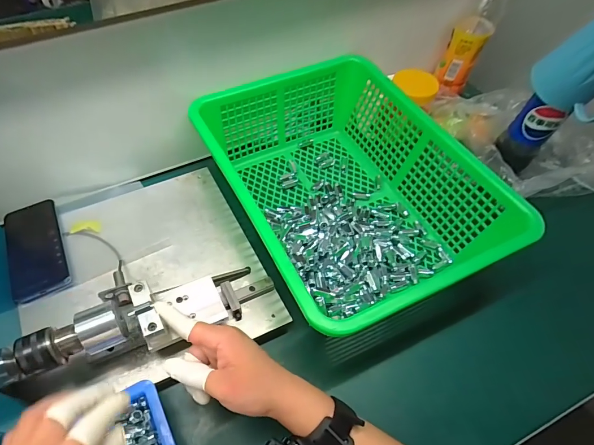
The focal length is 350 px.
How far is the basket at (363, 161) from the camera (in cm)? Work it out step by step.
Edges: (300, 68), (431, 296)
Real size ≈ 37.3 cm
Size in the image = √((431 − 300)² + (296 − 68)²) = 263 px
Distance = focal length × real size / size in the image = 350 × 37.3 / 263 = 49.6 cm
